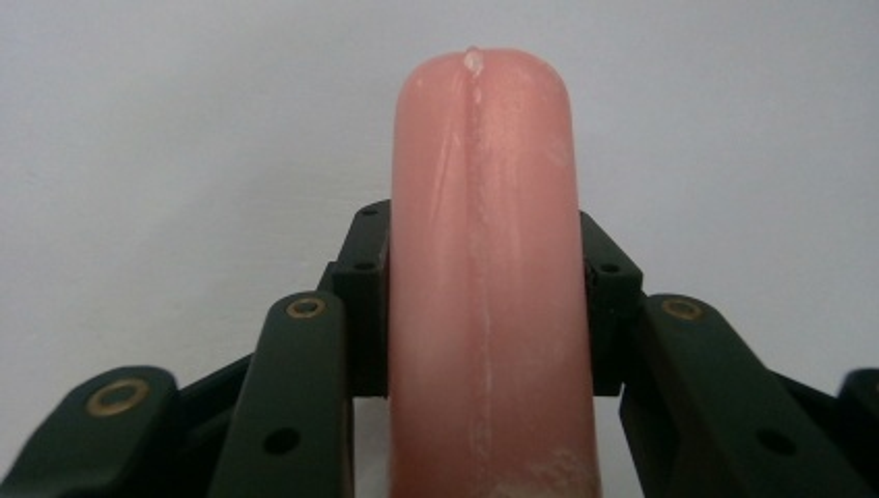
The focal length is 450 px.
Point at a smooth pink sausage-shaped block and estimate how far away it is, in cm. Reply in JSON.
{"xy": [492, 424], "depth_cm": 6.7}
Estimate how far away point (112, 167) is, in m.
0.125
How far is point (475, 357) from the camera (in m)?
0.070
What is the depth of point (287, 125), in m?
0.132
